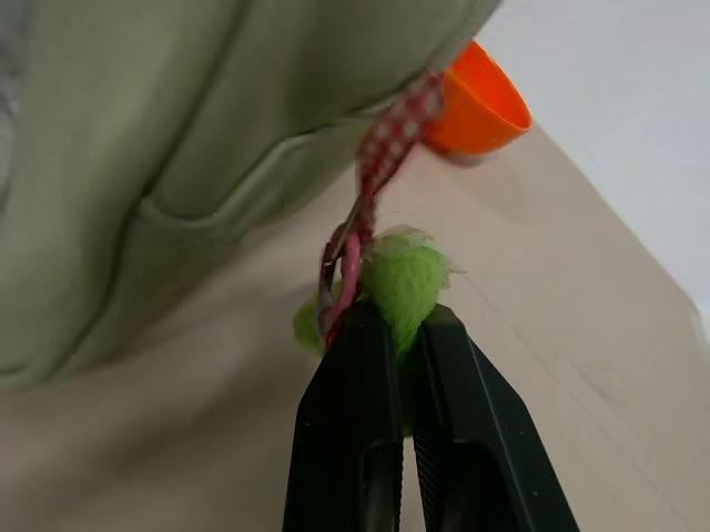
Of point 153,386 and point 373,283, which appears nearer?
point 373,283

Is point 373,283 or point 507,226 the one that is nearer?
point 373,283

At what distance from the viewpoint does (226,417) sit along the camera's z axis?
0.417ft

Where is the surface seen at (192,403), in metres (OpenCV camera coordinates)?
(-0.044, 0.039, 0.124)

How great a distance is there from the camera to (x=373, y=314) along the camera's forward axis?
0.08m

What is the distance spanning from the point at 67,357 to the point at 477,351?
0.314 ft

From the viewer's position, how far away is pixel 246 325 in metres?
0.15

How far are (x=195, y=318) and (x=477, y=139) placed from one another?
0.778 ft

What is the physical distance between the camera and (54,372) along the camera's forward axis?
0.10m

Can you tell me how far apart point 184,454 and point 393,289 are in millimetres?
78

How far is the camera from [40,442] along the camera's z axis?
0.326 feet

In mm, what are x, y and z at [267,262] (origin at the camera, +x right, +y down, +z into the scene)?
(-31, -2, 168)

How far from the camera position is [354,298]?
0.276 ft

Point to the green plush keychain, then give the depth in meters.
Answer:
(405, 278), 0.079 meters

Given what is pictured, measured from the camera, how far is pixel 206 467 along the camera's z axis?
117mm

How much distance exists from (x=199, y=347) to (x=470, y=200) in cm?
25.0

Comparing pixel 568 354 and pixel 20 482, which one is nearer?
pixel 20 482

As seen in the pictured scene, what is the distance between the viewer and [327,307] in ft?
0.30
